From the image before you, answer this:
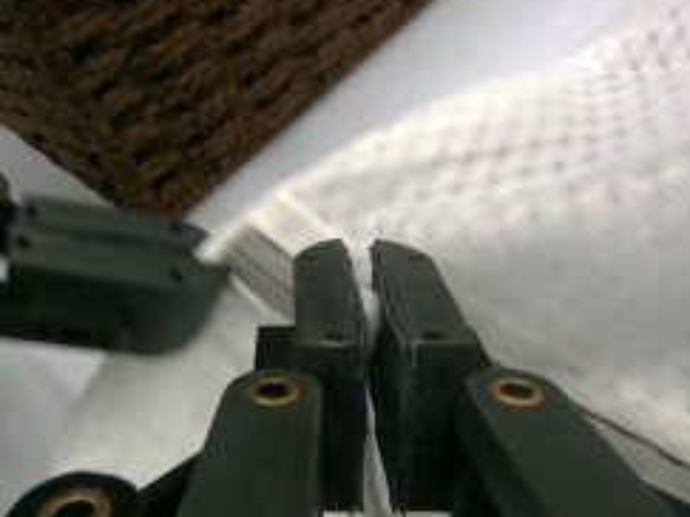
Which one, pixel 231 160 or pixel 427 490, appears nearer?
pixel 427 490

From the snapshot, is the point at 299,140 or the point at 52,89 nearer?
the point at 52,89

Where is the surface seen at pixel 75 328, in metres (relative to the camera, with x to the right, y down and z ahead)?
(-0.048, 0.012, 0.107)

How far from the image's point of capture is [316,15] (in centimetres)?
20.7

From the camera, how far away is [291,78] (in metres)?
0.210

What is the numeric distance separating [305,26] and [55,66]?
0.278ft

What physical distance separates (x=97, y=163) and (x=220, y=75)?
48mm

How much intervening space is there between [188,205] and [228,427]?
15.1 cm

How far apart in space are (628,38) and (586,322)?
0.116m

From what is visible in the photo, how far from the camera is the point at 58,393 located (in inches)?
6.87

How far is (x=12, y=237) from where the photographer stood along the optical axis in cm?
10.1

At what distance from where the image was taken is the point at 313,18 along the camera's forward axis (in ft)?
0.678

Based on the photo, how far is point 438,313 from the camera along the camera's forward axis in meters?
0.079

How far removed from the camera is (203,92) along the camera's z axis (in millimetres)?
189

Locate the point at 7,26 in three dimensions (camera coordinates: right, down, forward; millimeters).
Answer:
(-89, -61, 156)

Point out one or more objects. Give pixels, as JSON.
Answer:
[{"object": "mesh", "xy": [671, 197]}]

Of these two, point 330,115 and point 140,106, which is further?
point 330,115

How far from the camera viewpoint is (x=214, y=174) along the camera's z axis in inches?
8.13
